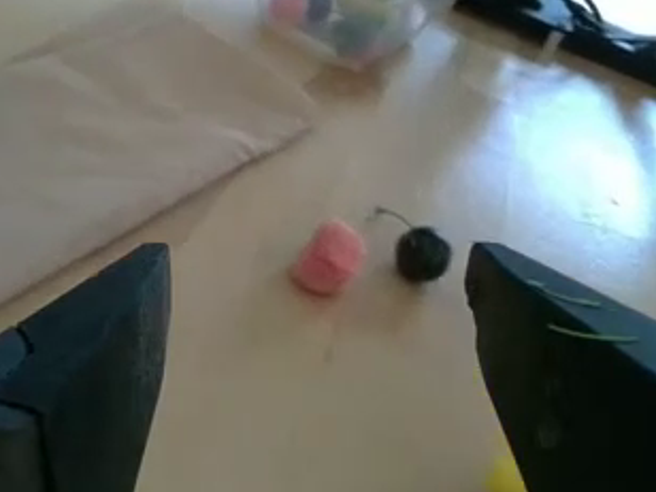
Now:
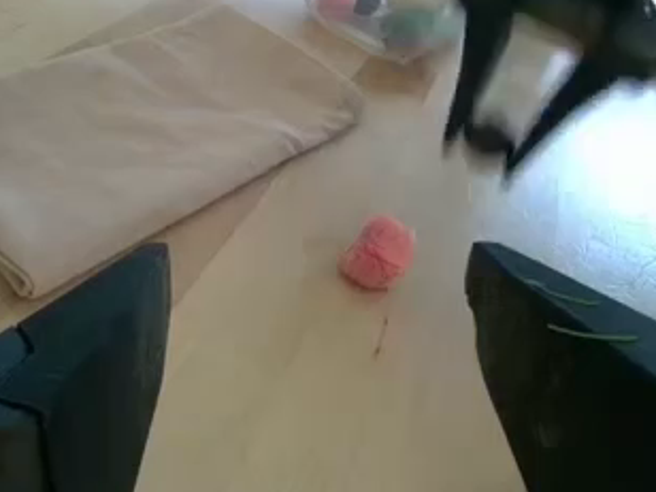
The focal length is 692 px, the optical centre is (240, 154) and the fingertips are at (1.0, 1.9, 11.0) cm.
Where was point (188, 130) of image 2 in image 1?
[139, 140]
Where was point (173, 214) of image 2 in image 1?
[123, 225]
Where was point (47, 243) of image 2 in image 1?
out of view
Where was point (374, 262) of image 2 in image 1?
[324, 268]
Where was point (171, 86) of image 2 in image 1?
[123, 95]
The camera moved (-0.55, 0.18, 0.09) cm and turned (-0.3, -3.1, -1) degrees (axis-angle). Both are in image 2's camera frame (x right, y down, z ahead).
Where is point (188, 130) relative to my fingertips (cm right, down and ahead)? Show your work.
In image 1: (139, 140)
Lens distortion: small
Without the rotation = (139, 140) rotated by (0.3, 3.1, 1) degrees = (177, 135)
Disparity in x = 177 − 188 = -11 px
Pixels from centre = 177 − 240 = -63 px
Depth = (focal length × move right − pixels from centre × move ahead) / disparity = (692 × (-0.55) − (-63) × 0.09) / (-11) = (-380.6 − (-5.67)) / (-11) = -374.93 / (-11) = 34.1 cm
Right of the camera = (x − centre x) × depth / focal length = (188 − 240) × 34.1 / 692 = -2.6 cm
Down from the camera = (y − centre y) × depth / focal length = (130 − 154) × 34.1 / 692 = -1.2 cm
From the fingertips = (right, down, depth) − fingertips = (-2.6, -1.2, 34.1) − (1.0, 1.9, 11.0) = (-3.6, -3.1, 23.1) cm
Would the fingertips close on that exact spot? no
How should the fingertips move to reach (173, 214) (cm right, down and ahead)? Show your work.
In image 1: (123, 225)
Lens distortion: small
Without the rotation = (123, 225) rotated by (0.3, 3.1, 1) degrees = (160, 219)
Disparity in x = 160 − 173 = -13 px
Pixels from centre = 160 − 240 = -80 px
Depth = (focal length × move right − pixels from centre × move ahead) / disparity = (692 × (-0.55) − (-80) × 0.09) / (-13) = (-380.6 − (-7.2)) / (-13) = -373.4 / (-13) = 28.7 cm
Right of the camera = (x − centre x) × depth / focal length = (173 − 240) × 28.7 / 692 = -2.8 cm
Down from the camera = (y − centre y) × depth / focal length = (214 − 154) × 28.7 / 692 = 2.5 cm
From the fingertips = (right, down, depth) − fingertips = (-2.8, 2.5, 28.7) − (1.0, 1.9, 11.0) = (-3.8, 0.6, 17.7) cm
Would the fingertips close on that exact spot? no
